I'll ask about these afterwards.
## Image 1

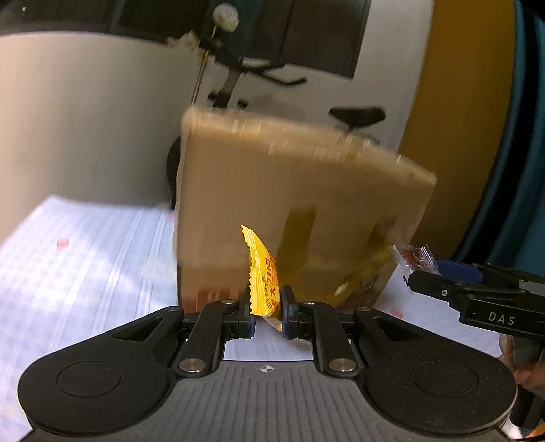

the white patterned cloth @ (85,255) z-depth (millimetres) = 315
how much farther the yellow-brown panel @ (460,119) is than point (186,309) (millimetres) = 249
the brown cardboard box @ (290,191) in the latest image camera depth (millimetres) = 225
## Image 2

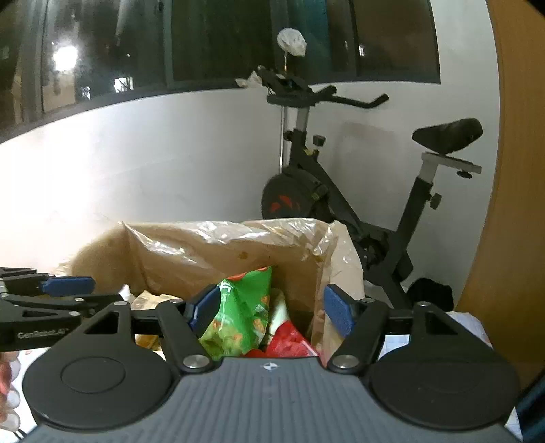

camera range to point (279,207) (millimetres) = 1254
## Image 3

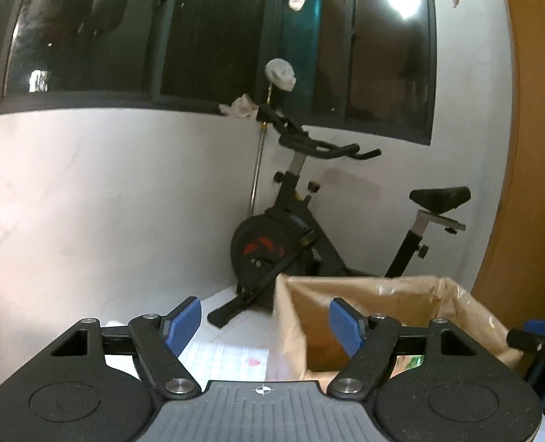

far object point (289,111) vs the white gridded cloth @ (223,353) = point (289,111)
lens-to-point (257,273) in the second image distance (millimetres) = 256
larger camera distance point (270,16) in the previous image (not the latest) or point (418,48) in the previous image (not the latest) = point (270,16) in the previous image (not the latest)
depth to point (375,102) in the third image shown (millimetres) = 1284
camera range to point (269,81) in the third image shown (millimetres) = 1498
